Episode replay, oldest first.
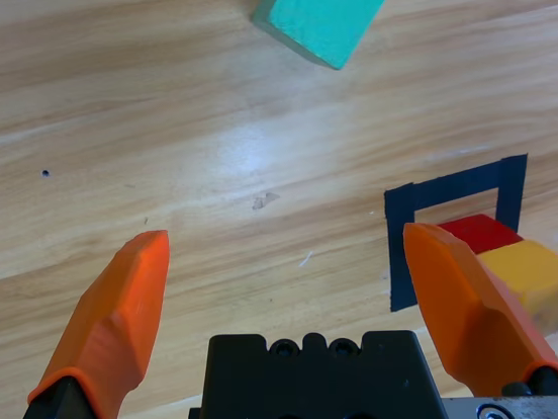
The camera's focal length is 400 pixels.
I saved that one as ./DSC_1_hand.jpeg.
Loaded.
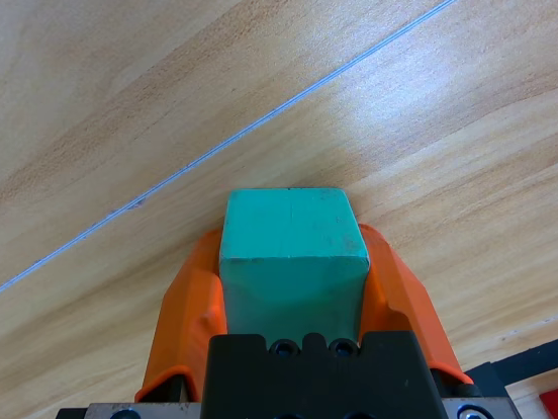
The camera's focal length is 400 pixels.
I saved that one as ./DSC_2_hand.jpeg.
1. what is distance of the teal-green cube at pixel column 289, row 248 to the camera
The estimated depth of the teal-green cube at pixel column 289, row 248 from the camera is 10.8 cm.
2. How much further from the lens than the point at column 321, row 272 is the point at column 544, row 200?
Seen from the camera, the point at column 544, row 200 lies further off than the point at column 321, row 272 by about 3.6 cm.
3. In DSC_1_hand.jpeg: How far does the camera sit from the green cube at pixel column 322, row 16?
Judging by eye, the green cube at pixel column 322, row 16 is 16.8 cm from the camera.
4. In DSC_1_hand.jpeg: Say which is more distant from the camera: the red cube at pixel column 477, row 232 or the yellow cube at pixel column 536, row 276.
Of the red cube at pixel column 477, row 232 and the yellow cube at pixel column 536, row 276, the more distant from the viewpoint is the red cube.
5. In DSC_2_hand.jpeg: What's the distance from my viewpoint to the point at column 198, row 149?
The range from the camera to the point at column 198, row 149 is 13.2 cm.
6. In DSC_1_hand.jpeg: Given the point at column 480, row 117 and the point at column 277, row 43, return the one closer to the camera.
Between the point at column 277, row 43 and the point at column 480, row 117, the nearer to the camera turns out to be the point at column 277, row 43.
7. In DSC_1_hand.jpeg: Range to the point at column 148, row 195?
The estimated depth of the point at column 148, row 195 from the camera is 22.5 cm.
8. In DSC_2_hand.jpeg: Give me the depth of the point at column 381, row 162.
Judging by eye, the point at column 381, row 162 is 13.6 cm from the camera.
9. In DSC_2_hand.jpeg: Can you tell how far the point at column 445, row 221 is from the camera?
The distance between the lens and the point at column 445, row 221 is 14.8 cm.
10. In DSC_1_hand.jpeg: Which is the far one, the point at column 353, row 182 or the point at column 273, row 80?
Between the point at column 353, row 182 and the point at column 273, row 80, the object deeper in the scene is the point at column 353, row 182.
